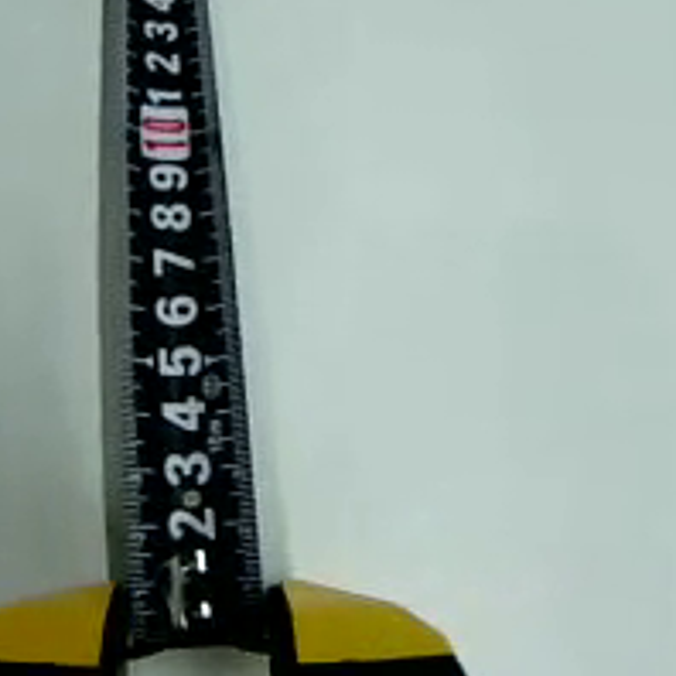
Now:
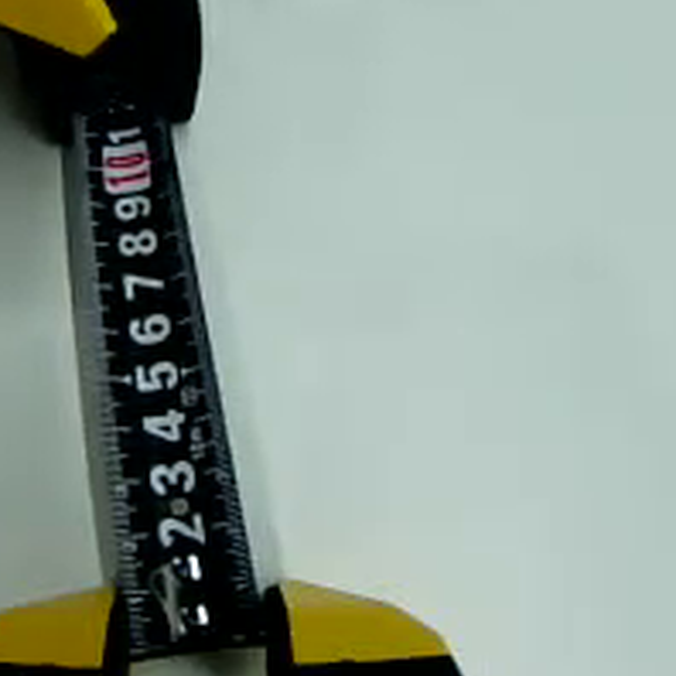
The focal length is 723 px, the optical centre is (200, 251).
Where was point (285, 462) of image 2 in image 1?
[246, 9]
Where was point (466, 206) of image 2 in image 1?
out of view
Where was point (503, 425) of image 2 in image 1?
[419, 12]
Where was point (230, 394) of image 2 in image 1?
out of view
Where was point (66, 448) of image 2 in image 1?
out of view
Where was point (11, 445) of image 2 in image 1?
out of view
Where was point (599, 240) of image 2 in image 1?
out of view
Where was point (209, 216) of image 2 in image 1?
out of view
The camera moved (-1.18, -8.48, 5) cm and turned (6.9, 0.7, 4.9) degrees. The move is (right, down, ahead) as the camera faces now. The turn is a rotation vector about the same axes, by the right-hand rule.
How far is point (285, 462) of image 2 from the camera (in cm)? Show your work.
In image 1: (246, 9)
Lens distortion: too large to triangulate
Estimated depth ~ 14.0 cm
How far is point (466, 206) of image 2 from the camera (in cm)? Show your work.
In image 1: out of view, so can't triangulate
Estimated depth ~ 16.8 cm
